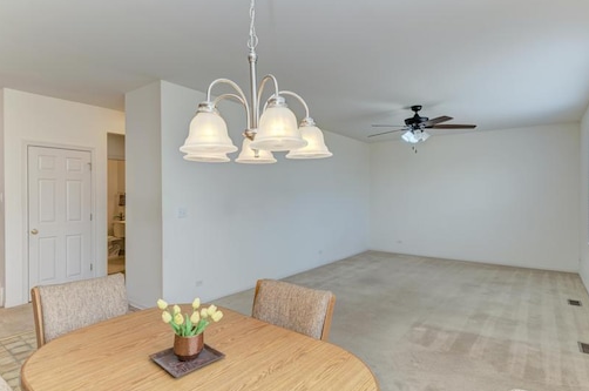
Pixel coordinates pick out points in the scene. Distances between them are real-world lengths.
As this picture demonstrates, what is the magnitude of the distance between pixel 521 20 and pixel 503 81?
1.52 metres

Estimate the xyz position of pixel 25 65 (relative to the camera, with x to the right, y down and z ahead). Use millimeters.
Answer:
(-2552, -1233, 3173)

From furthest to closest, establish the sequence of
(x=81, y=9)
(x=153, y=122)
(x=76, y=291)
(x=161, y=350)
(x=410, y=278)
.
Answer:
1. (x=410, y=278)
2. (x=153, y=122)
3. (x=81, y=9)
4. (x=76, y=291)
5. (x=161, y=350)

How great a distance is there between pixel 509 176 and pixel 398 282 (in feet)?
10.6

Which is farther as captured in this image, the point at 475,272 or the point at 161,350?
the point at 475,272

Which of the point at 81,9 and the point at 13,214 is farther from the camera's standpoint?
the point at 13,214

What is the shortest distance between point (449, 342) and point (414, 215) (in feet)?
15.6

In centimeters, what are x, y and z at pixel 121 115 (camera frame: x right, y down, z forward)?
(-259, -119, 507)

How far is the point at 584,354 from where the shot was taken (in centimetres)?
310

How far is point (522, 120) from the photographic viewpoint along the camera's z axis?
19.5 ft

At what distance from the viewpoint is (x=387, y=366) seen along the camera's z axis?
9.13ft

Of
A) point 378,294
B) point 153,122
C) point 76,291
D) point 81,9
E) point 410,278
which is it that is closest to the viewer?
point 76,291

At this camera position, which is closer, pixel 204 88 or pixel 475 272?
pixel 204 88

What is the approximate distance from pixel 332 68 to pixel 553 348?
3225mm

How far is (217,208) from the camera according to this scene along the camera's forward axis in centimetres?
442

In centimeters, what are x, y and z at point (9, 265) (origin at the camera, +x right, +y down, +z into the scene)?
(-334, 83, 392)

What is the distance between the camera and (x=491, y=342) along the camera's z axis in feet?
10.8

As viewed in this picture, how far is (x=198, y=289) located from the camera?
415cm

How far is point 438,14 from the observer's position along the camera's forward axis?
2470 mm

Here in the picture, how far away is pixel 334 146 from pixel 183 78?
152 inches

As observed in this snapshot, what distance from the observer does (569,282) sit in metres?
5.55

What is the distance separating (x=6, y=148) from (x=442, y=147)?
289 inches

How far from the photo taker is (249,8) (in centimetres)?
231
